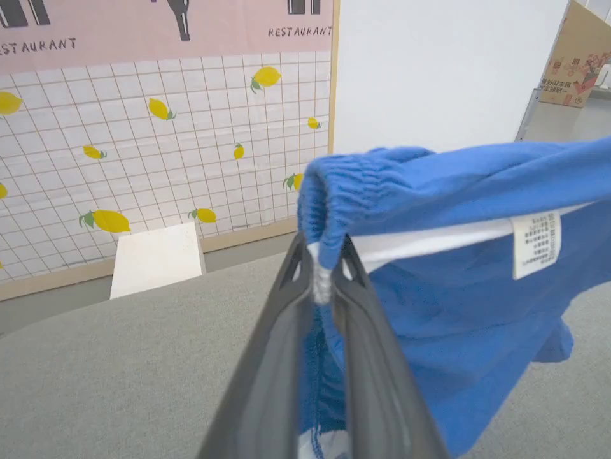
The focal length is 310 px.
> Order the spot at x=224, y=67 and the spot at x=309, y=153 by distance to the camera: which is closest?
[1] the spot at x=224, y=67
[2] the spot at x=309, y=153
[1]
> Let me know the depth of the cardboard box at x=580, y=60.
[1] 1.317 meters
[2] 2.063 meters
[2]
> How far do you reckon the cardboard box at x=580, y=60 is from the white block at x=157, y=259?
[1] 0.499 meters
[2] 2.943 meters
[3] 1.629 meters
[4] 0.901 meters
[2]
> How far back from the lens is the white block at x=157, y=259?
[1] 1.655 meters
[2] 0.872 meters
[2]
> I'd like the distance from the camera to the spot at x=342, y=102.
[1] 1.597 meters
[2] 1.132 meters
[2]
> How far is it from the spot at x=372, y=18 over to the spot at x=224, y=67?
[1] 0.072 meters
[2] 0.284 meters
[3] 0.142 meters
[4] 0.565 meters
[4]
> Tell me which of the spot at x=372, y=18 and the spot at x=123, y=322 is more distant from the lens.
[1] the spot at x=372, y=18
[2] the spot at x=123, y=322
[1]
